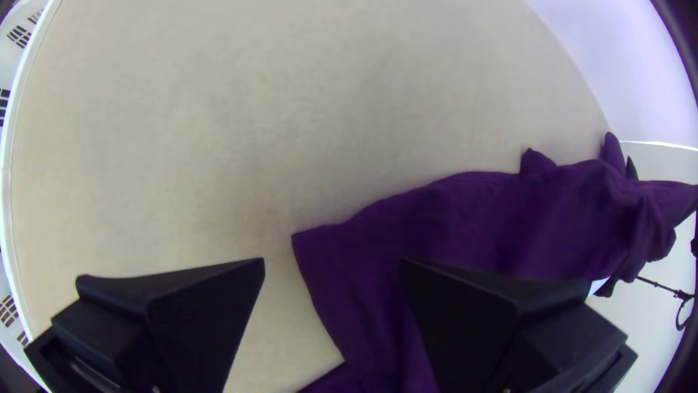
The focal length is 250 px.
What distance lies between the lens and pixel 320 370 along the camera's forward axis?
0.172 m

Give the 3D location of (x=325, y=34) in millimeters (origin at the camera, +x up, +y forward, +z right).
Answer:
(109, 139, -4)

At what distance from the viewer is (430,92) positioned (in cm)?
16.3

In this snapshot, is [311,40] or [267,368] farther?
[267,368]

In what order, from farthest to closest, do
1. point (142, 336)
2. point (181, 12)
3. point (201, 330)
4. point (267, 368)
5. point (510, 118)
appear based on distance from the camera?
point (510, 118) → point (267, 368) → point (181, 12) → point (201, 330) → point (142, 336)

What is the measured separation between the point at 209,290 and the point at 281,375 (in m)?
0.151

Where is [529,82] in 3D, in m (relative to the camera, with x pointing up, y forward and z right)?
(0.135, 0.195, 0.226)

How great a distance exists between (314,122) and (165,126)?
0.305 ft

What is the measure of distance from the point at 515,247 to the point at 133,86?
318 millimetres

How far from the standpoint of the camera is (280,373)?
163 mm

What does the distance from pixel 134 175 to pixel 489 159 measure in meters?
0.270

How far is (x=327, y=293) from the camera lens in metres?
0.155

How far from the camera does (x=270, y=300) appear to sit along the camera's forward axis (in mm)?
154

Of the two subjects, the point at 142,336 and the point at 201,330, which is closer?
the point at 142,336

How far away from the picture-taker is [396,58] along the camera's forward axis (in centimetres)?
15.3

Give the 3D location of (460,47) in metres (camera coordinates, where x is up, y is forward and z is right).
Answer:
(0.132, 0.165, 0.111)

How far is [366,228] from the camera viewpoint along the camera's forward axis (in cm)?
15.0

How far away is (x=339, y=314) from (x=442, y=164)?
0.130 meters

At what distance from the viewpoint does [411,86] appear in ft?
0.520

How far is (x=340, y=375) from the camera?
172 millimetres

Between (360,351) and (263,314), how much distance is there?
8.0 cm

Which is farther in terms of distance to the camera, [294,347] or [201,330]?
[294,347]

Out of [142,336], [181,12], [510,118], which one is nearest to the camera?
[142,336]
